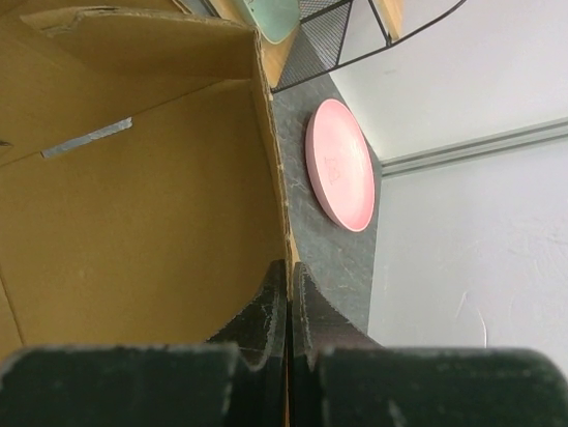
Pixel (8, 67) is how far from the camera? Use a full sentence.
Pixel (8, 67) lies at roughly 5.1 in from the camera.
distance from camera to pixel (189, 60)? Use a full sentence.
The image puts pixel (189, 60) at a depth of 5.6 in.
Any idea how far pixel (8, 67) is from pixel (73, 166)? Use a full sentence.
Pixel (73, 166) lies at a distance from pixel (8, 67) of about 2.2 in.
Is pixel (505, 59) less than 20 in away from where the picture was taken? (yes/no)
no
How much more distant than pixel (59, 239) is pixel (410, 247)? Use a full sentence.
Seen from the camera, pixel (410, 247) lies further off than pixel (59, 239) by about 21.2 in.
Checking: how far is pixel (26, 219) from my camera right now? Use a full sentence.
The z-distance from the camera to pixel (26, 219) is 7.5 in.
